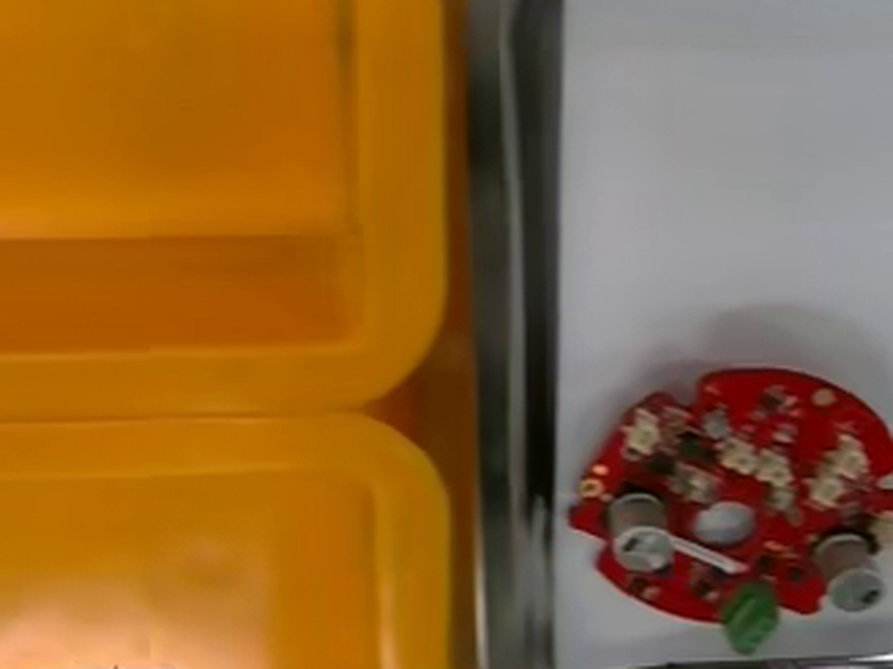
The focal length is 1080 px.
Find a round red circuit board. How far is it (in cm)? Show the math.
Pixel: (798, 462)
Opposite edges: (573, 502), (884, 484)
Size in the image = √((884 - 573)² + (502 - 484)²) = 312 px
True size ≈ 8.8 cm
Depth = focal length × true size / size in the image = 1080 × 8.8 / 312 = 30.5 cm
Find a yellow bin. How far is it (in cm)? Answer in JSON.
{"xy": [140, 20], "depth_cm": 26.8}
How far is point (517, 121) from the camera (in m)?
0.266
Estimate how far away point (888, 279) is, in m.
0.298
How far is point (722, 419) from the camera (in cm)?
28.9
